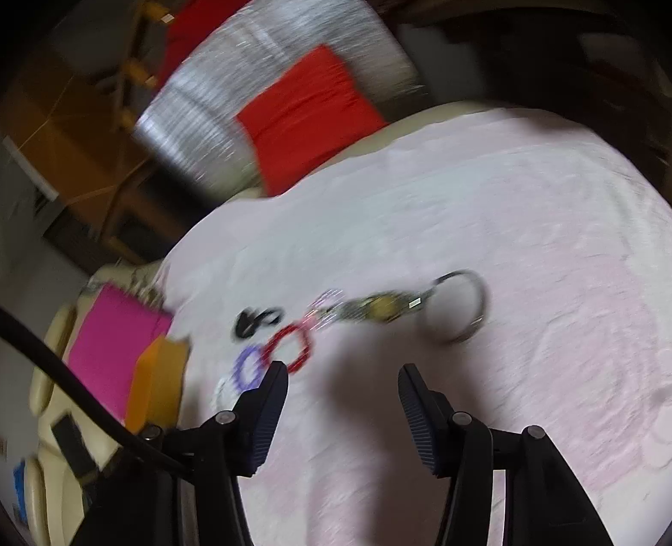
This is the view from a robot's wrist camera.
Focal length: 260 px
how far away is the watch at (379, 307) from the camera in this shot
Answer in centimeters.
approximately 23.4 cm
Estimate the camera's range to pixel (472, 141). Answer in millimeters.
approximately 294 mm
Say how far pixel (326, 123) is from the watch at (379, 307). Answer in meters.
approximately 0.614 m
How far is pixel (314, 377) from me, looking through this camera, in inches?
approximately 9.0 in
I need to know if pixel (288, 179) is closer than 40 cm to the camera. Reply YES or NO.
NO
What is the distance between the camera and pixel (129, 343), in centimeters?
approximately 57.8 cm
